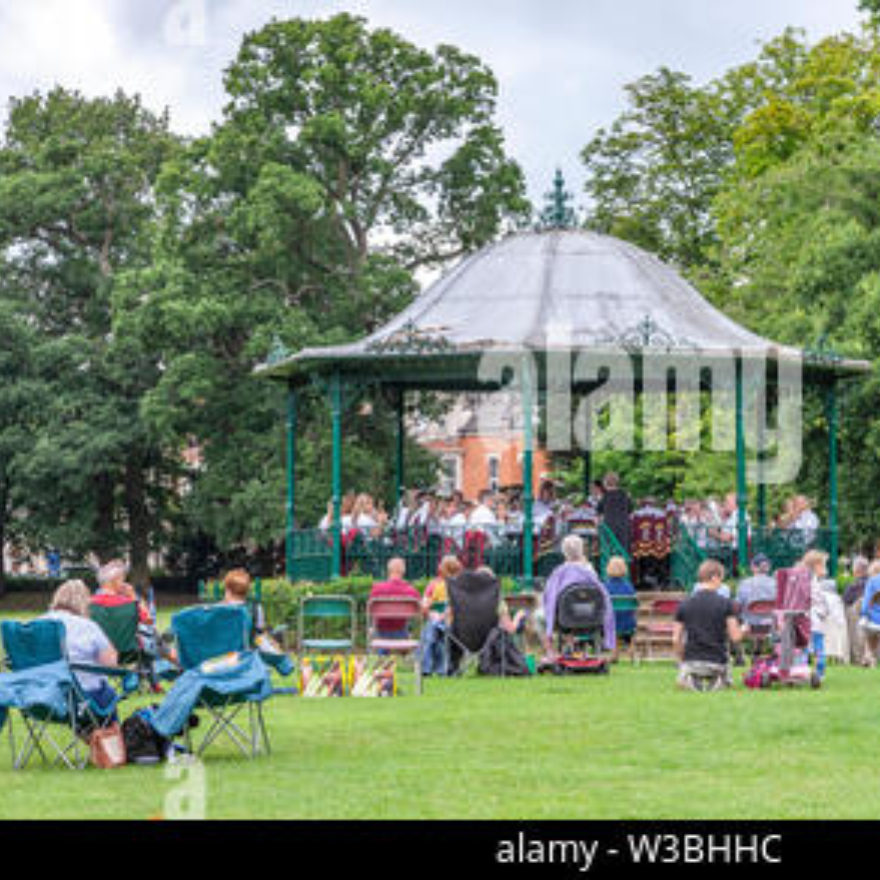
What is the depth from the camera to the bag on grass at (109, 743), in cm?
1264.1
